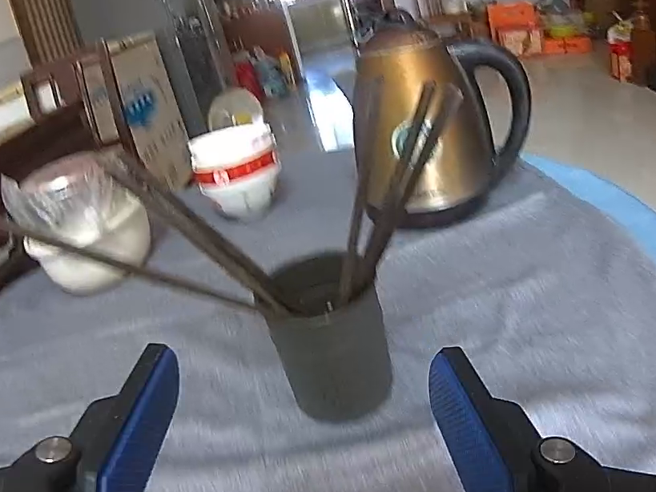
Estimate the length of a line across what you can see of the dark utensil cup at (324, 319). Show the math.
True size: about 12.2 cm
Endpoints: (304, 258), (357, 417)
Size in pixels = sqrt((357 - 304)^2 + (417 - 258)^2) = 168 px
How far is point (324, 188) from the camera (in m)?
0.72
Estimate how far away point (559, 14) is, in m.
3.65
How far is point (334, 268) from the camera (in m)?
0.36
